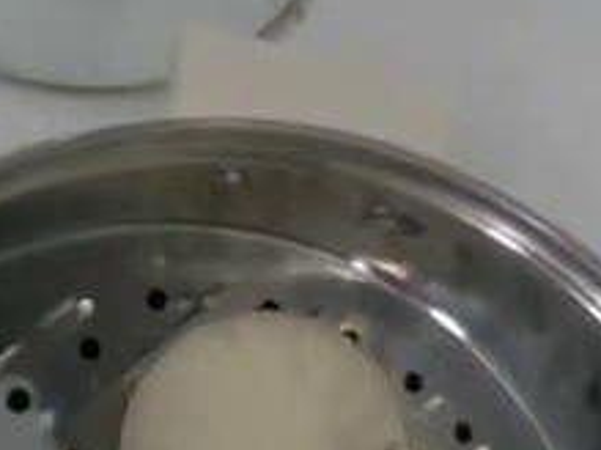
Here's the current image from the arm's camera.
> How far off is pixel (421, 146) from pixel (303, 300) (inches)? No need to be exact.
2in
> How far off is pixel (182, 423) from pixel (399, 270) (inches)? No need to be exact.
3in
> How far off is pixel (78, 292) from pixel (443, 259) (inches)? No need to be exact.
4in
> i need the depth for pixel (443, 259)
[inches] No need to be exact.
10in
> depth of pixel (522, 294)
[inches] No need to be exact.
10in
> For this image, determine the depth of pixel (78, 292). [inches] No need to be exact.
10in
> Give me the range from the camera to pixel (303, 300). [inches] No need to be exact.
11in
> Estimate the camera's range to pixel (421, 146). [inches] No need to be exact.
10in
